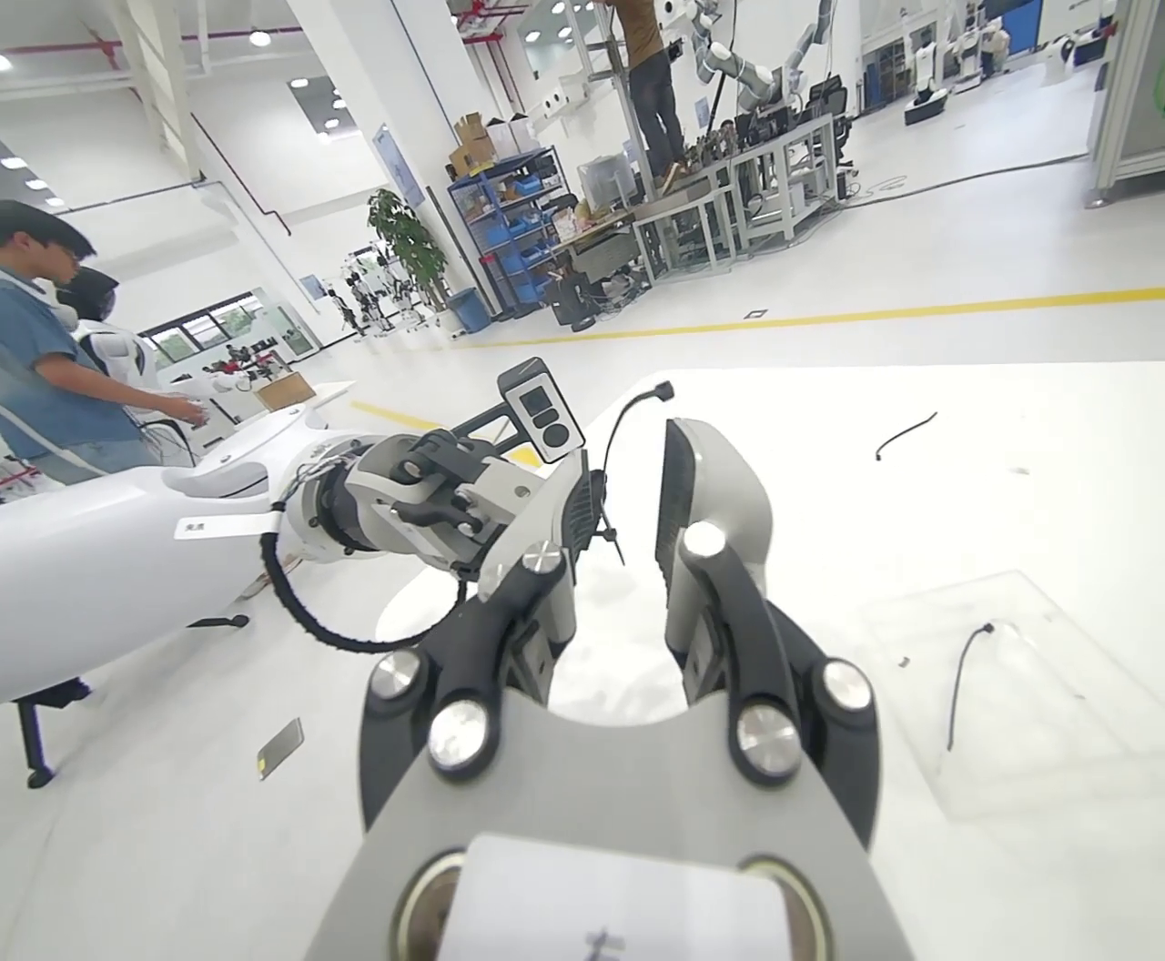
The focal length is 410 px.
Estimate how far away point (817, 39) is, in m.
3.43
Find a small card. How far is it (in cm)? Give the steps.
Position in the image: (528, 899)
Edge pixels: (454, 897), (782, 897)
Size in pixels = 782 - 454 = 328 px
Actual size ~ 3.5 cm
Distance from the camera = focal length * actual size / size in pixels = 410 * 3.5 / 328 = 4.4 cm
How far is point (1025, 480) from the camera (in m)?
0.33
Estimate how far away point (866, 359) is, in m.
1.81
